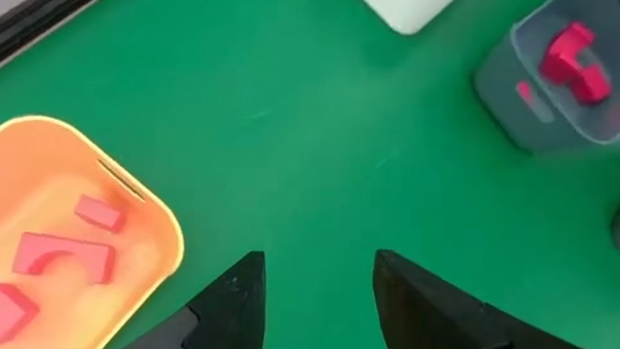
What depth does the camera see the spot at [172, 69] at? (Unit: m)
0.373
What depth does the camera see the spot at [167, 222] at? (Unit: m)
0.271
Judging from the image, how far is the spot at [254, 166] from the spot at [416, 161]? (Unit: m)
0.166
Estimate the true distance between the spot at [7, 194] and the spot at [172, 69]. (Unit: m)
0.171
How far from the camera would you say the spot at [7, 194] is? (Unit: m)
0.284
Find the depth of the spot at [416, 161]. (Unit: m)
0.426
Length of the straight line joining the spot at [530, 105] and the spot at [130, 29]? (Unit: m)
0.383
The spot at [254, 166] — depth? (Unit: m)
0.373
